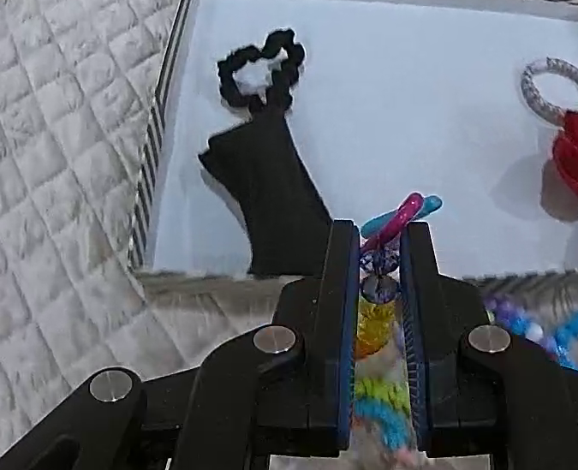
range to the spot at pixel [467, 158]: 32.6 centimetres.
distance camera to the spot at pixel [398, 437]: 25.6 centimetres.
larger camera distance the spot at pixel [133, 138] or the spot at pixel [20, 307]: The spot at pixel [133, 138].
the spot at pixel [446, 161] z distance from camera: 32.5 centimetres.
